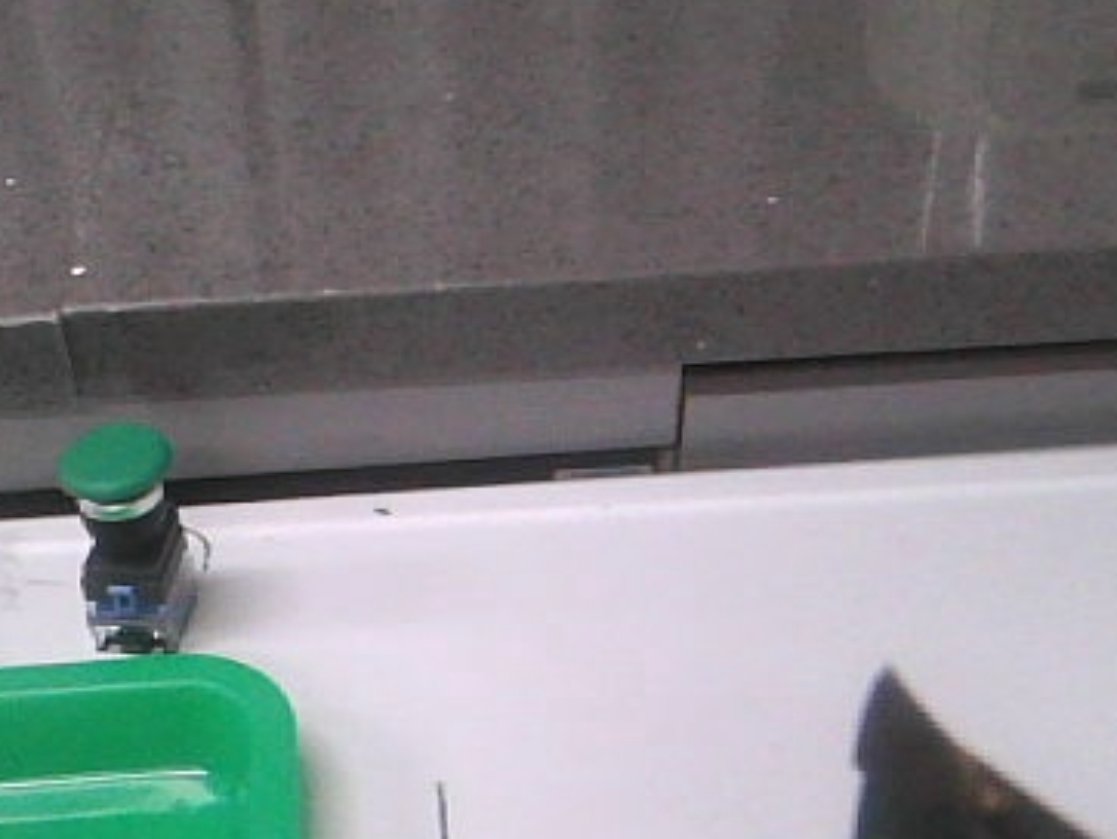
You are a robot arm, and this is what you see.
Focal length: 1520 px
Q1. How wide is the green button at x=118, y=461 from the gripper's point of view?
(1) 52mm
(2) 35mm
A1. 2

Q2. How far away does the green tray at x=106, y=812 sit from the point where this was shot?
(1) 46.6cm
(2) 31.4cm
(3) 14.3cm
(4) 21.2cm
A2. 1

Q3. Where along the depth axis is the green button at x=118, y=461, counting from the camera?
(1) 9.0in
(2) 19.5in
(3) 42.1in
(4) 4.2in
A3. 2

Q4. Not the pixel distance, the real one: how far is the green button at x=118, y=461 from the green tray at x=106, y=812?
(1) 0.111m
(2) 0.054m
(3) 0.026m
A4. 1

